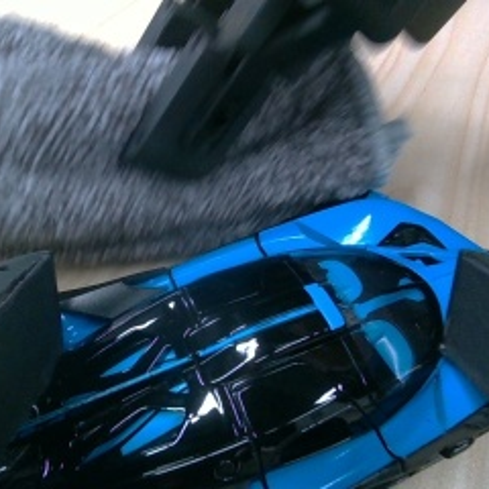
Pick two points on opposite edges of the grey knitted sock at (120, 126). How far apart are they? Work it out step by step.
True size: about 5.5 cm
Edges: (119, 52), (124, 260)
Apparent size = sqrt((124 - 119)^2 + (260 - 52)^2) = 208 px
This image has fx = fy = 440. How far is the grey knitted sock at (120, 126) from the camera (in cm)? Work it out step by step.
Distance = focal length * true size / apparent size = 440 * 5.5 / 208 = 11.6 cm
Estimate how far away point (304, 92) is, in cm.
11.9
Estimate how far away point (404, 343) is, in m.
0.095
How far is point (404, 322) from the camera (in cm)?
9.8
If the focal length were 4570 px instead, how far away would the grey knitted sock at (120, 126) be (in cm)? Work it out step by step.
Distance = focal length * true size / apparent size = 4570 * 5.5 / 208 = 120.8 cm
